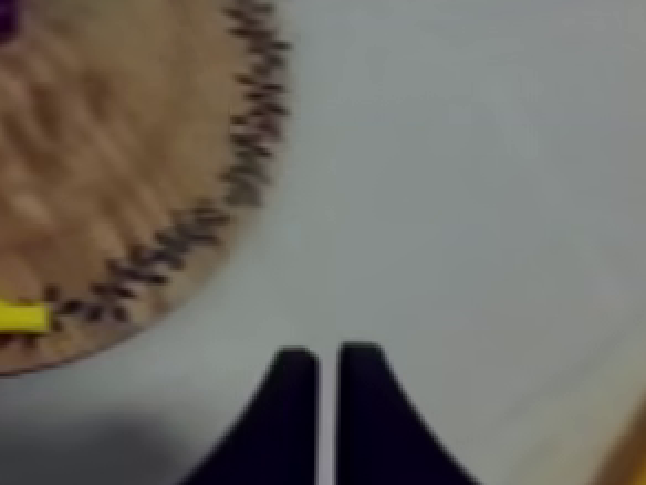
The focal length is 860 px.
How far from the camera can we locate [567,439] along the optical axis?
40.4 cm

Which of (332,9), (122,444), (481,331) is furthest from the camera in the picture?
(332,9)

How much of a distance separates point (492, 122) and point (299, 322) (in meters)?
0.16

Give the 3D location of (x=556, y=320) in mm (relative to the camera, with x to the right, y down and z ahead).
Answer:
(118, 40, 425)

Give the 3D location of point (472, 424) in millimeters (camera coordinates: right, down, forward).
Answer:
(69, 84, 388)

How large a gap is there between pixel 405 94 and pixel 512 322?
127 mm

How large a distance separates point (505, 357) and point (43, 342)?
0.21 m

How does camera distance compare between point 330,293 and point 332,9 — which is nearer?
point 330,293

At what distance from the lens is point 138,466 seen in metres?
0.33

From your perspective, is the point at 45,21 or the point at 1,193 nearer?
the point at 1,193

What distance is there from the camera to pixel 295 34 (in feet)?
1.39

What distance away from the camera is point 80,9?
1.254 feet

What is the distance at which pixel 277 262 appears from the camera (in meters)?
0.38

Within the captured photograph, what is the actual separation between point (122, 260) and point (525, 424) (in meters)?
0.20

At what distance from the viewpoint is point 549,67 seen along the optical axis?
0.48 meters

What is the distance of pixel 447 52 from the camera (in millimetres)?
456

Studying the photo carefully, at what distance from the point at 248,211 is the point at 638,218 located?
0.769 ft

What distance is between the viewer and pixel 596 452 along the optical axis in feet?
1.34

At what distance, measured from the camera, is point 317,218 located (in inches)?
15.47

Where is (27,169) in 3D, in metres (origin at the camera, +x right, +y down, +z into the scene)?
(-0.125, -0.030, 0.348)

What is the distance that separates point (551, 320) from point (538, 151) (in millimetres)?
95

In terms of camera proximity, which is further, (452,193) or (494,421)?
(452,193)

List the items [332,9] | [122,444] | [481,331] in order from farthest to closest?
1. [332,9]
2. [481,331]
3. [122,444]
